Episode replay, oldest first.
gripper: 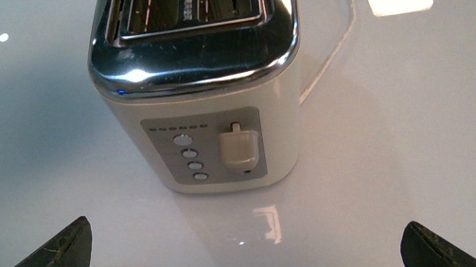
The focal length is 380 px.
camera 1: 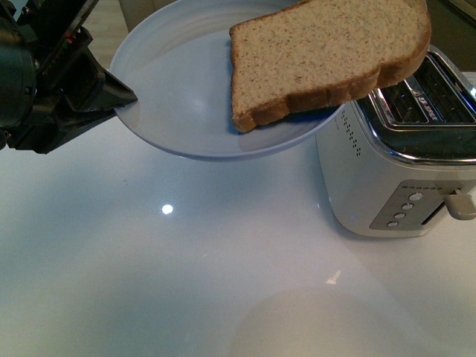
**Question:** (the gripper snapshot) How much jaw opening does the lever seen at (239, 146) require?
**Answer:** 2.7 cm

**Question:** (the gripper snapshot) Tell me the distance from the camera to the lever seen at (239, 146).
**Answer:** 26.4 cm

